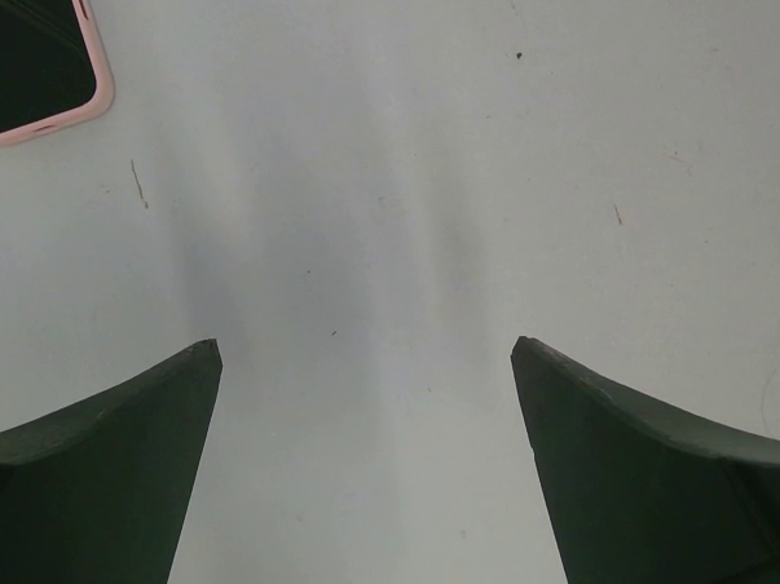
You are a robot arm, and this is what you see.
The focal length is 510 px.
Prompt: If this photo were mirrored side-to-side, on which side of centre would the pink case at (x=97, y=106) be: right or left?
(A) left
(B) right
Response: B

Prompt: Ignoring the half of the frame that the phone at (x=34, y=78) is missing from, which half remains to look at, right or left?
(A) right
(B) left
Response: B

